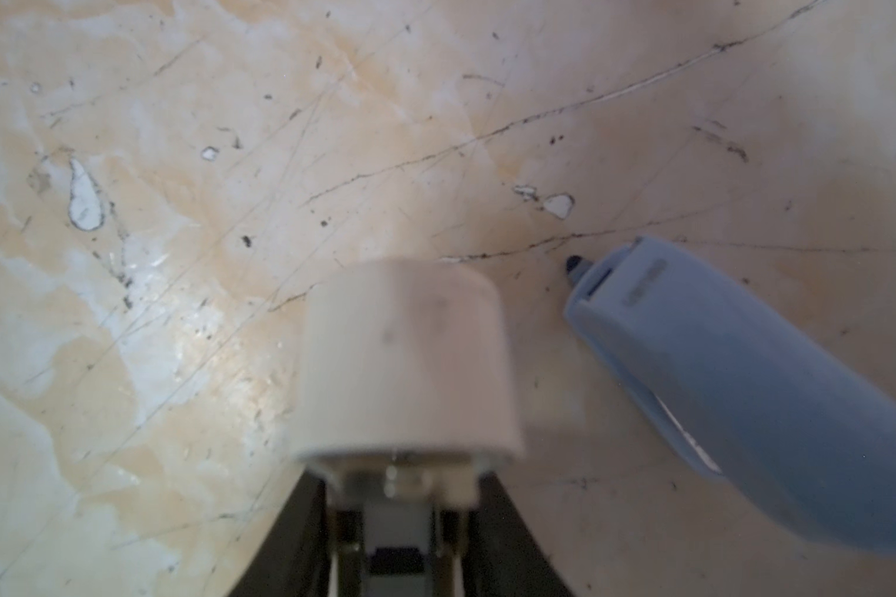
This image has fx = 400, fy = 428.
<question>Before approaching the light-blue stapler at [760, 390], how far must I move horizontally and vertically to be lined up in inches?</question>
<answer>You'd go 2.5 inches to the right and 1.4 inches up.</answer>
